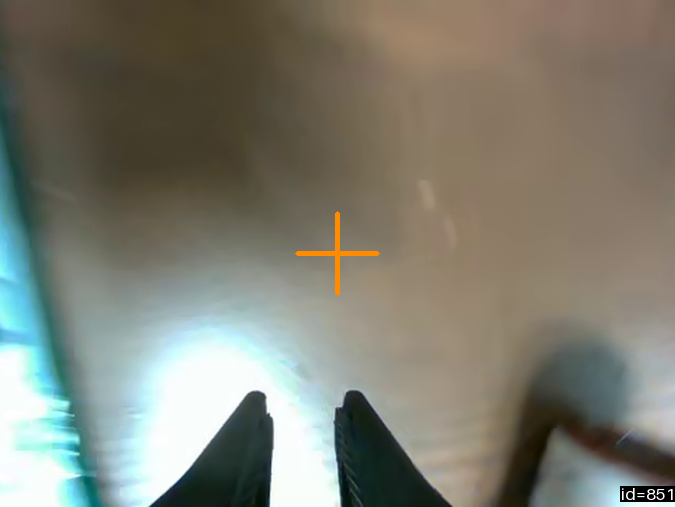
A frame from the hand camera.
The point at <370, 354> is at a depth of 18.3 centimetres.
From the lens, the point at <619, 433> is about 23.2 centimetres away.
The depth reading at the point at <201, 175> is 15.4 centimetres.
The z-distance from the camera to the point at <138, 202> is 14.8 centimetres.
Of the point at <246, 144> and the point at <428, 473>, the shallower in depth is the point at <246, 144>.
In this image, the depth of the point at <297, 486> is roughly 18.0 centimetres.
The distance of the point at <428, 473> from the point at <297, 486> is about 5.8 centimetres.
